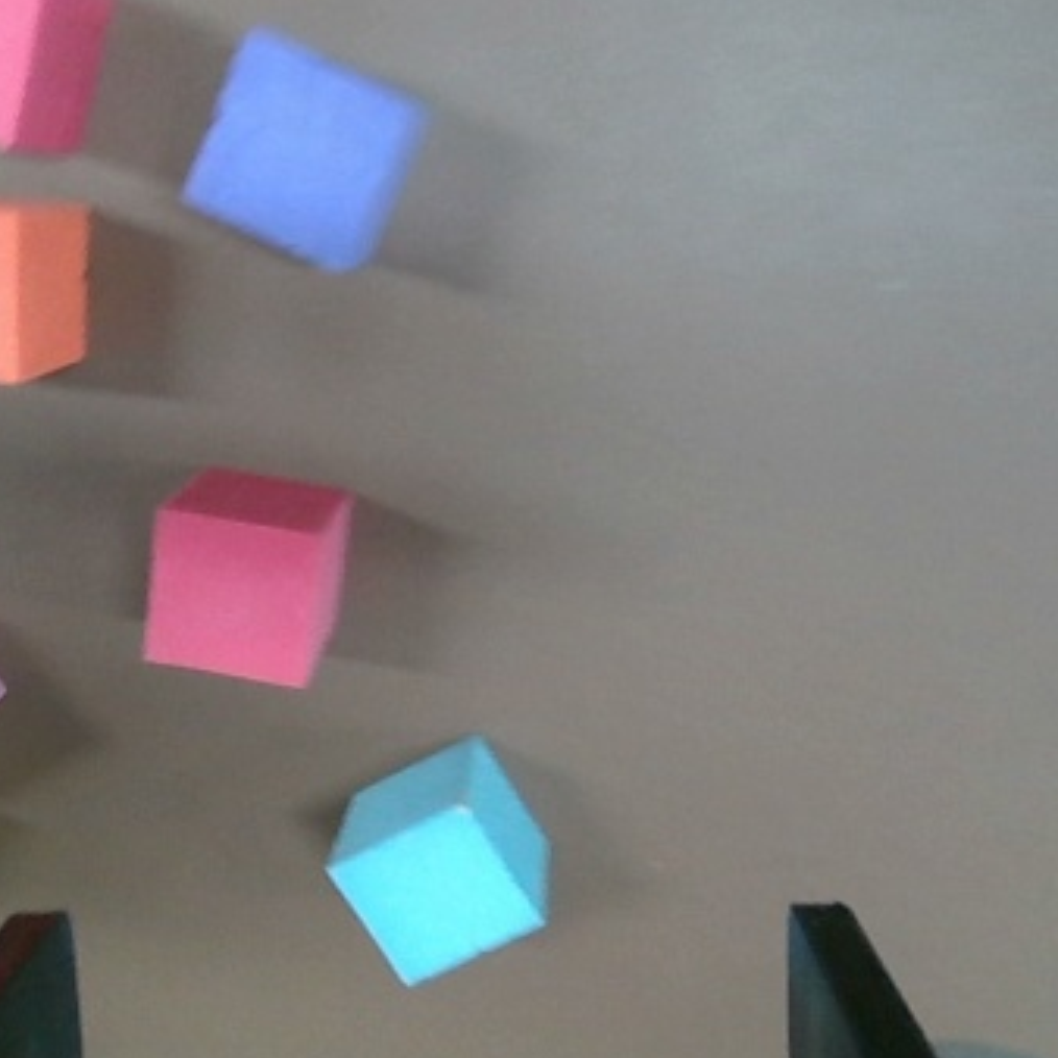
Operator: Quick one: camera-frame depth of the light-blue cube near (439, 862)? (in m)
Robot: Close to 0.454 m.
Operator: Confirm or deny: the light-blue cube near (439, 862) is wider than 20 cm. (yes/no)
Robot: no
